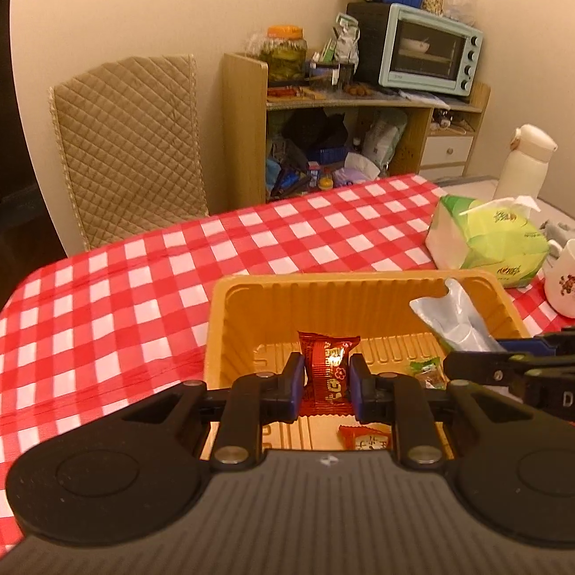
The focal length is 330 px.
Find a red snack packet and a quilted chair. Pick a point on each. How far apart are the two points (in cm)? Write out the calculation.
Red snack packet: at (331, 369), depth ≈ 14.1 cm
Quilted chair: at (129, 146), depth ≈ 75.2 cm
Offset in the image plane ≈ 69.7 cm
Depth offset = 75.2 - 14.1 = 61.1 cm
Distance = sqrt(offset in the image plane^2 + depth offset^2) = sqrt(69.7^2 + 61.1^2) = 92.7 cm
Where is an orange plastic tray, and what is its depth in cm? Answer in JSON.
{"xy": [293, 305], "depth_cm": 28.7}
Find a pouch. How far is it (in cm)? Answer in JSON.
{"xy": [459, 319], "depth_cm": 18.5}
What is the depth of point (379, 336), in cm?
32.2
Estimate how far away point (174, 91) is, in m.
0.733
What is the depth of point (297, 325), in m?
0.299
